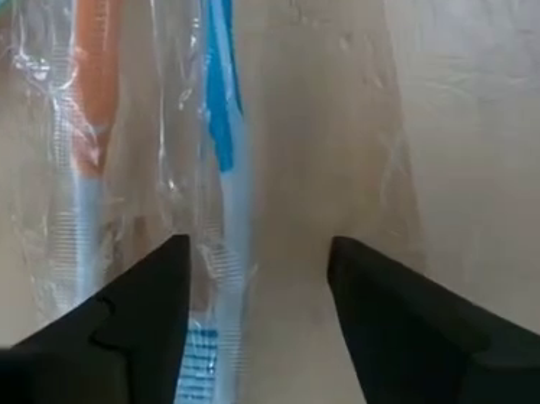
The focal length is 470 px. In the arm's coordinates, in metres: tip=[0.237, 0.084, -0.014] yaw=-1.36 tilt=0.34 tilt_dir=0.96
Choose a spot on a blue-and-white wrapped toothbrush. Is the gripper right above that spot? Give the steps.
Blue-and-white wrapped toothbrush: pixel (221, 143)
Spot straight below the gripper: (264, 252)
Error right in the picture ≈ -0.010 m
Error up in the picture ≈ 0.026 m
Picture right, in the arm's axes = (cos(yaw), sin(yaw)) = (cos(-1.36), sin(-1.36)) = (0.209, -0.978)
Picture up, in the arm's axes = (-sin(yaw), cos(yaw)) = (0.978, 0.209)
Move = error right × picture right + error up × picture up = -0.010 × (0.209, -0.978) + 0.026 × (0.978, 0.209) = (0.023, 0.015) m
New position = tip + move = (0.237, 0.084) + (0.023, 0.015) = (0.260, 0.099) m
Length of the move = √(0.023² + 0.015²) = 0.027 m
Lined up (within 0.02 m)? 0.027 ≥ 0.02, so no
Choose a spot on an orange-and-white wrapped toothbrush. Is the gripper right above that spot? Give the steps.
Orange-and-white wrapped toothbrush: pixel (91, 101)
Spot straight below the gripper: (264, 252)
Error right in the picture ≈ -0.040 m
Error up in the picture ≈ 0.035 m
Picture right, in the arm's axes = (cos(yaw), sin(yaw)) = (cos(-1.36), sin(-1.36)) = (0.209, -0.978)
Picture up, in the arm's axes = (-sin(yaw), cos(yaw)) = (0.978, 0.209)
Move = error right × picture right + error up × picture up = -0.040 × (0.209, -0.978) + 0.035 × (0.978, 0.209) = (0.026, 0.046) m
New position = tip + move = (0.237, 0.084) + (0.026, 0.046) = (0.263, 0.130) m
Length of the move = √(0.026² + 0.046²) = 0.053 m
Lined up (within 0.02 m)? 0.053 ≥ 0.02, so no
